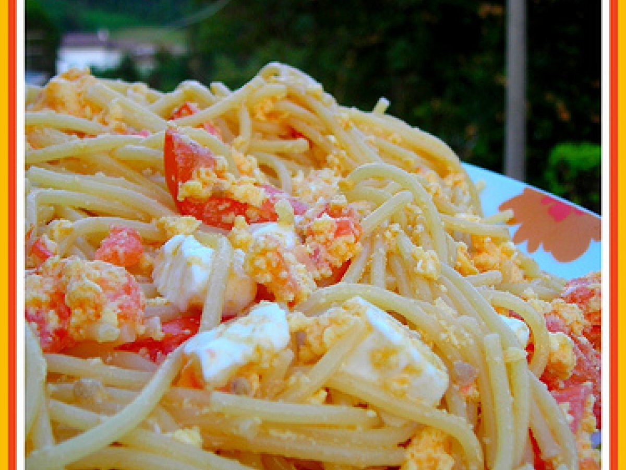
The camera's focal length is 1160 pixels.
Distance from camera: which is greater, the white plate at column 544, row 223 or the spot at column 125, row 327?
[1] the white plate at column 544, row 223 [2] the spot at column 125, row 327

[1] the white plate at column 544, row 223

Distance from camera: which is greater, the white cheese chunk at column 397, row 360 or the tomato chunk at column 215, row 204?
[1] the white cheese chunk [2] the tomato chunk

[2] the tomato chunk

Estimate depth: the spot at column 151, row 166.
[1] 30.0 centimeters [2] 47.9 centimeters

[1] 30.0 centimeters

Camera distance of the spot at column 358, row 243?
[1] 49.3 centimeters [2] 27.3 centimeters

[2] 27.3 centimeters

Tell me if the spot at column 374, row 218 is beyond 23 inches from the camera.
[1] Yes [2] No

[2] No

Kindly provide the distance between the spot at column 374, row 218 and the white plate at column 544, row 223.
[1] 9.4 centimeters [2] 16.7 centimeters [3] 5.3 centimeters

[1] 9.4 centimeters

